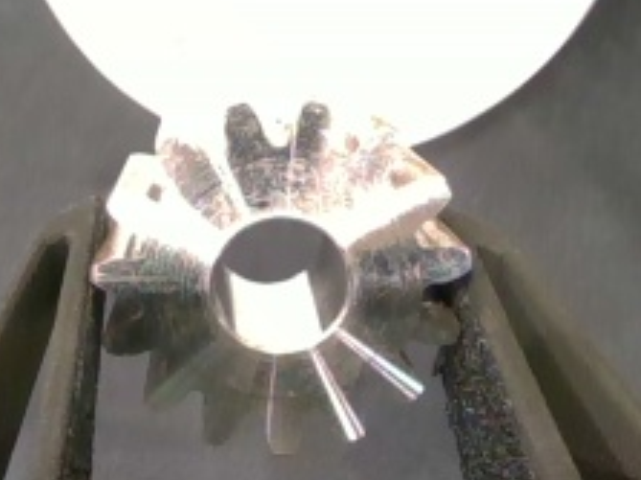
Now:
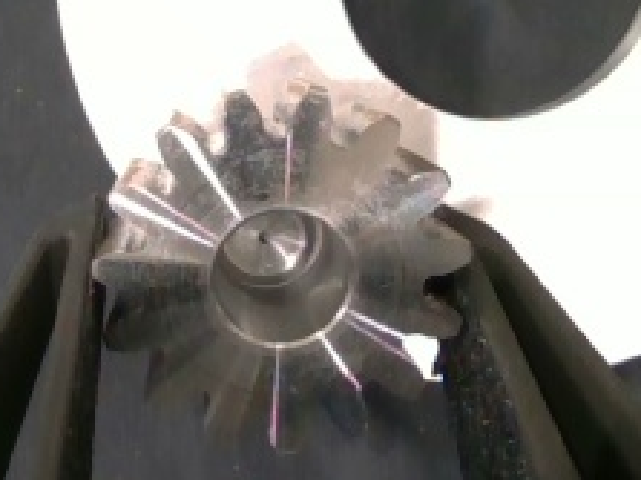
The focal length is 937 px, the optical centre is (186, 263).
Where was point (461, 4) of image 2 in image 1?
out of view
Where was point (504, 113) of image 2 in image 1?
out of view
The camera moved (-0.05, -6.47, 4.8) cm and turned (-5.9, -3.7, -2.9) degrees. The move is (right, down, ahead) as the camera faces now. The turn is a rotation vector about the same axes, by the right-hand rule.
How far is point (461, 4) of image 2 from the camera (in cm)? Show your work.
Match in image 1: out of view, so can't triangulate
Depth: about 15.3 cm
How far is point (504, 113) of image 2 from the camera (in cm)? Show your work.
Match in image 1: out of view, so can't triangulate
Depth: about 15.6 cm
